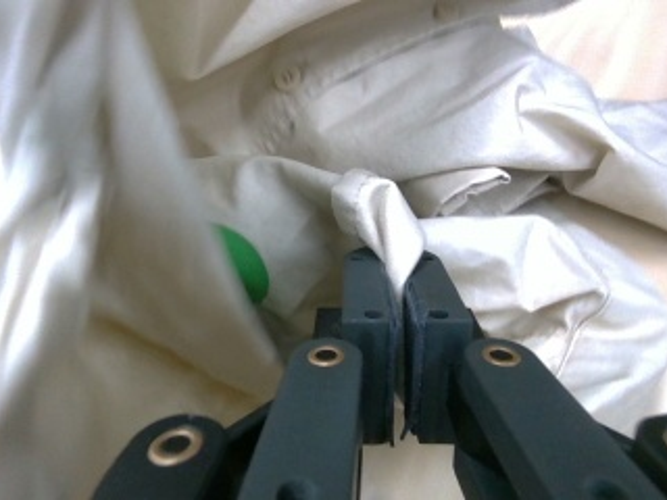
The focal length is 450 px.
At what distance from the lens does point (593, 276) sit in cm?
13.7

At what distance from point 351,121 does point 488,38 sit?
58 mm

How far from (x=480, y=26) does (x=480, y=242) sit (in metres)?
0.08

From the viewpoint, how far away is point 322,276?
0.13 meters

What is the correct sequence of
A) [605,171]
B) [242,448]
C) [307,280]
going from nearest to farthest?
[242,448], [307,280], [605,171]

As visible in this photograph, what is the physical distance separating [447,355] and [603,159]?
0.430 feet

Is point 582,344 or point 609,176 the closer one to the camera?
point 582,344

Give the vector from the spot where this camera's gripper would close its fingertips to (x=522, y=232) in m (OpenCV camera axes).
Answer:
(0.042, -0.013, 0.020)

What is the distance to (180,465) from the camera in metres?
0.05

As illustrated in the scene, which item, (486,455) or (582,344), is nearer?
(486,455)

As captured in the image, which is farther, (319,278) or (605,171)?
(605,171)

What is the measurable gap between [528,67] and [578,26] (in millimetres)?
186

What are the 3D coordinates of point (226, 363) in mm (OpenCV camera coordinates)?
(-29, 31, 125)

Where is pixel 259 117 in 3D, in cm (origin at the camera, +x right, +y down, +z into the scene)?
(-2.3, -4.2, 14.5)

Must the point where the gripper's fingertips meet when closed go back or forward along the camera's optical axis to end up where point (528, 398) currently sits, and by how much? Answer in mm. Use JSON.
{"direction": "back", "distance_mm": 54}

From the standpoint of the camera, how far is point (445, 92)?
0.485ft

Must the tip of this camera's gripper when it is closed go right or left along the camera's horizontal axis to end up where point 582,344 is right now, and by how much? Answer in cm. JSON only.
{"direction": "right", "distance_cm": 6.7}

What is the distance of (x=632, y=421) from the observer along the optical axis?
138mm

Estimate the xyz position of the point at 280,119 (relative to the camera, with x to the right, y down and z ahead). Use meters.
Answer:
(-0.017, -0.041, 0.144)

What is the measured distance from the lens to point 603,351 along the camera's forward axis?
144 mm

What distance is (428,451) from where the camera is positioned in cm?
14.9

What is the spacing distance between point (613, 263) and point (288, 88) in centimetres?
14.2

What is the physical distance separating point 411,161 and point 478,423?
100 millimetres

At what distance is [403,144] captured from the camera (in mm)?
146

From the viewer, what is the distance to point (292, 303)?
13.5cm

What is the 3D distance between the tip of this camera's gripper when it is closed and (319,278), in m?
0.03

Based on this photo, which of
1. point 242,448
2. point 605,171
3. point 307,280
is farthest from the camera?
point 605,171
